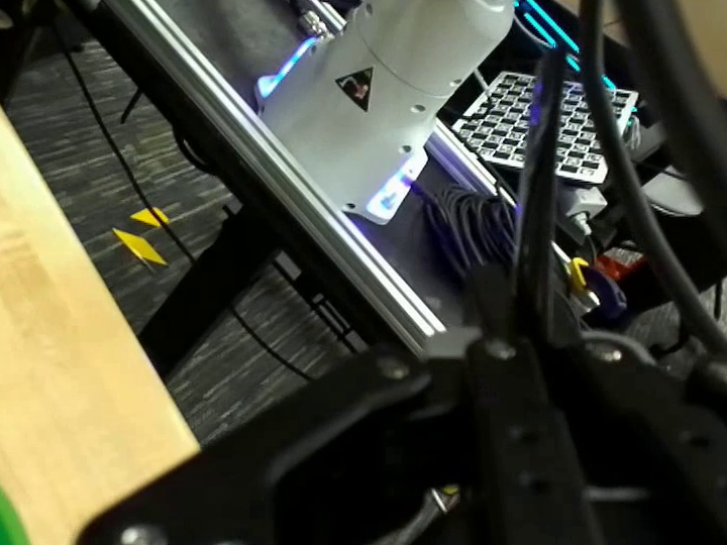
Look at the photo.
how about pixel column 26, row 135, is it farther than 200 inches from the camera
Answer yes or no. No
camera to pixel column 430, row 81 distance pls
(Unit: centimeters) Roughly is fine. 61
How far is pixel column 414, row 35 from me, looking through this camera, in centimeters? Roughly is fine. 58
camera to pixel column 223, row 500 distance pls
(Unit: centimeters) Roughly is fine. 9
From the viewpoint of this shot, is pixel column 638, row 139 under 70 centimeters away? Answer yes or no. No
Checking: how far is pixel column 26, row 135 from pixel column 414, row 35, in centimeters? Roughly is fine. 156
